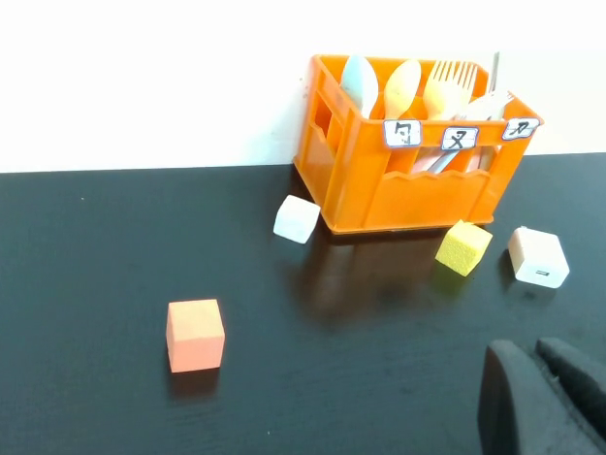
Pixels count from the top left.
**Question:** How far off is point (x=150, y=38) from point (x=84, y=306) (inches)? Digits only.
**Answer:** 10.0

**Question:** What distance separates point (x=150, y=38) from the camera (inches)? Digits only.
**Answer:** 21.7

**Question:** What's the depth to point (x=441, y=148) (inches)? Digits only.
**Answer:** 21.8

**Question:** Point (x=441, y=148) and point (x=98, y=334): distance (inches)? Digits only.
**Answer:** 13.5

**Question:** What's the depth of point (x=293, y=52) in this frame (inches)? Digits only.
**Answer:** 24.0

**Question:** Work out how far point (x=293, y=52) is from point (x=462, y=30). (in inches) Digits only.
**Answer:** 7.9

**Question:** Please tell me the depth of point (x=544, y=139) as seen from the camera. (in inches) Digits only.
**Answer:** 32.2

